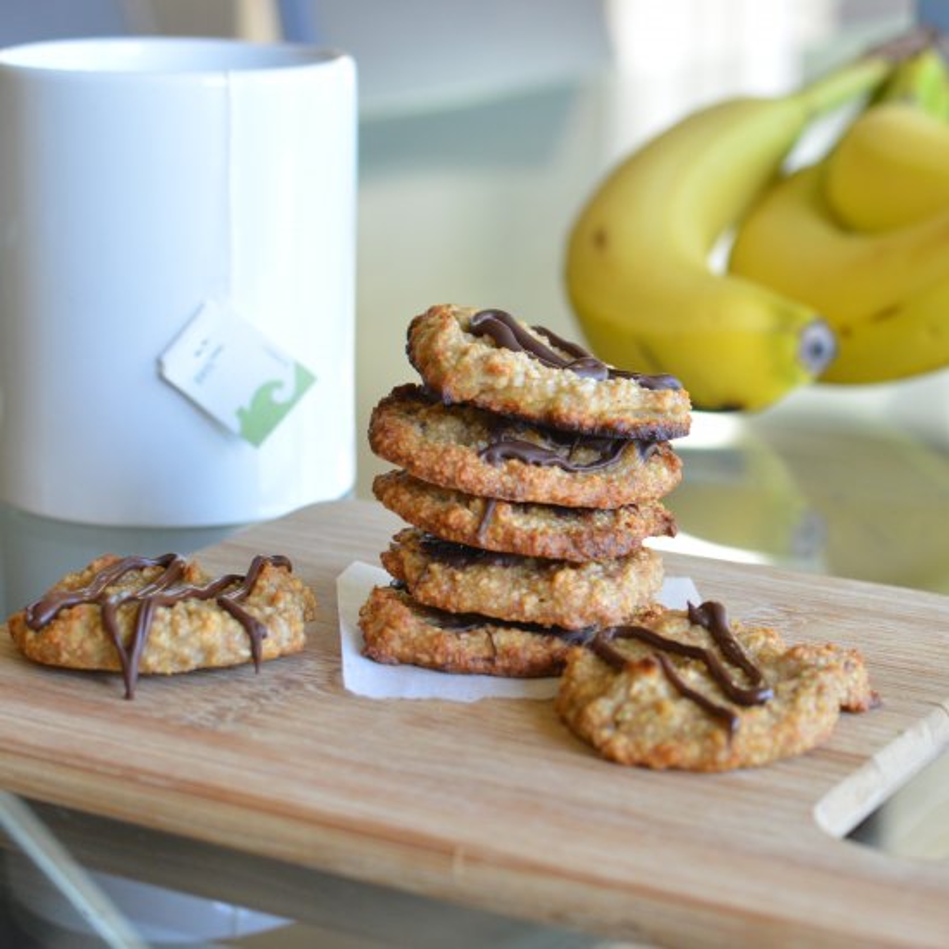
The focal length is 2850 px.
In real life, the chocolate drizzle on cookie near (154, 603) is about 5.5 cm long.
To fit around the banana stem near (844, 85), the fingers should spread 1.1 cm.
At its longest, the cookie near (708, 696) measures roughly 6.1 cm.
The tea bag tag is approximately 2.4 cm in width.
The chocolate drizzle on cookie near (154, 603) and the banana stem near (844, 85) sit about 42.8 cm from each other.
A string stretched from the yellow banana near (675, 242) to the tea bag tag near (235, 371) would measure 18.5 cm.
